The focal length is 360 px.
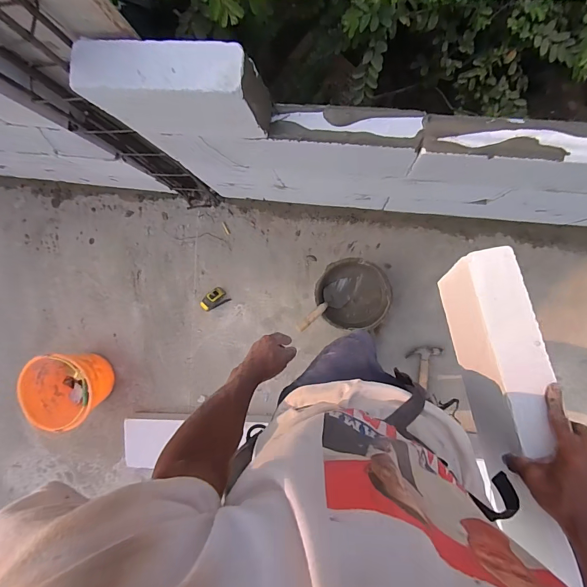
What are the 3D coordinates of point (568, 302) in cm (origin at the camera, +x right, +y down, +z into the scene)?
(96.7, 3.0, 127.9)

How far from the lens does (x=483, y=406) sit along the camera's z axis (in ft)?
2.095

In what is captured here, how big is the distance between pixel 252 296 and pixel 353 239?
17.09 inches

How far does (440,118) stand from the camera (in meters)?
0.690

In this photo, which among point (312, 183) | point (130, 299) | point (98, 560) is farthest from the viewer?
point (130, 299)

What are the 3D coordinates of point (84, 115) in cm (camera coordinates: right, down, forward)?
(-45.6, -38.8, 79.3)

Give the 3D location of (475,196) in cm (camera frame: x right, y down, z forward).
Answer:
(51.6, -27.5, 103.1)

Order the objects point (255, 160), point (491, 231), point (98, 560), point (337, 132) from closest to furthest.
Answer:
point (98, 560), point (337, 132), point (255, 160), point (491, 231)

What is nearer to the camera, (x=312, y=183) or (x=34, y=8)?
(x=34, y=8)

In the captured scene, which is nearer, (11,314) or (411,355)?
(411,355)

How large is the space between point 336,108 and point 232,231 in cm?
76.2

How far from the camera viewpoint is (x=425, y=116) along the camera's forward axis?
0.690 metres

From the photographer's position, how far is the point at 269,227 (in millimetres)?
1365

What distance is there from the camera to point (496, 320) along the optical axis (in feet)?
1.853

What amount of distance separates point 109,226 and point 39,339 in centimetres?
54.1

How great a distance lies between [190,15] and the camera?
1.792 metres

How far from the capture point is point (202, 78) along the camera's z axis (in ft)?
1.808

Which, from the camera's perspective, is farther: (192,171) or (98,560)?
(192,171)

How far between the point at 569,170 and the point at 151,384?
150.1 centimetres

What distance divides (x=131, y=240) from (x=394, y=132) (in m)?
1.110

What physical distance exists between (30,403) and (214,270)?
2.682 feet

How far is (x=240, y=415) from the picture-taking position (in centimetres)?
50.7

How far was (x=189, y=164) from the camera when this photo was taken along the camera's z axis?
1004 mm
